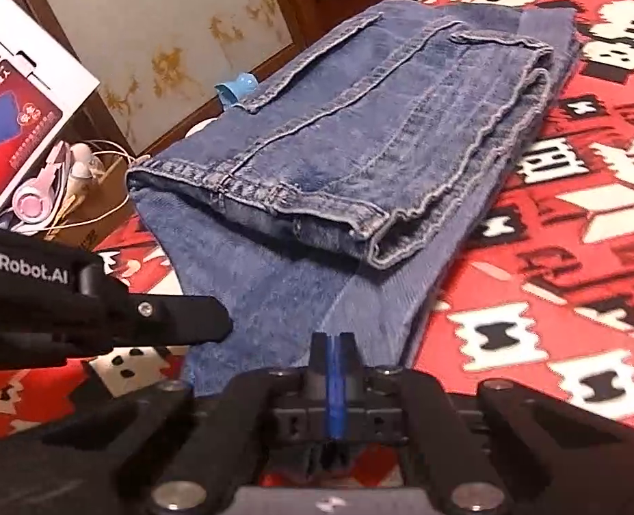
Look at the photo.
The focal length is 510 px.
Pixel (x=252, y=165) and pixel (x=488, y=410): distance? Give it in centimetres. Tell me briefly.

~18.6 cm

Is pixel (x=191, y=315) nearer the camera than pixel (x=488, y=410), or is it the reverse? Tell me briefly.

Should be pixel (x=488, y=410).

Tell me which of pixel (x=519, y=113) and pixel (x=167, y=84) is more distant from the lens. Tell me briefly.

Pixel (x=167, y=84) is the farther one.

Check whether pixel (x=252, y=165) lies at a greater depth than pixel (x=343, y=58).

no

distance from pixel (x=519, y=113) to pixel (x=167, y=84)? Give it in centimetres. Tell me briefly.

Approximately 133.3 cm.

